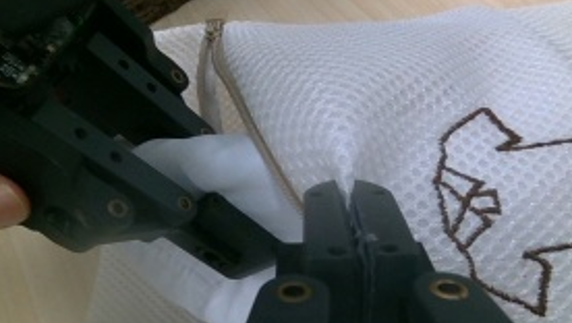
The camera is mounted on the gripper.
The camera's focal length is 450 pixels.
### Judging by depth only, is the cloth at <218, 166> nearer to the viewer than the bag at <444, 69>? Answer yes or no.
Yes.

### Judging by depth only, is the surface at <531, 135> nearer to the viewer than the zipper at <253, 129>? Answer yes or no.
No.

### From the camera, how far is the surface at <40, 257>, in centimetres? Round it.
26 centimetres.

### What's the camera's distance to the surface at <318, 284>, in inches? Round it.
3 inches.

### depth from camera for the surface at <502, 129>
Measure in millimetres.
175 millimetres.

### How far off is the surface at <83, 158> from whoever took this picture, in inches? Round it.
5 inches.

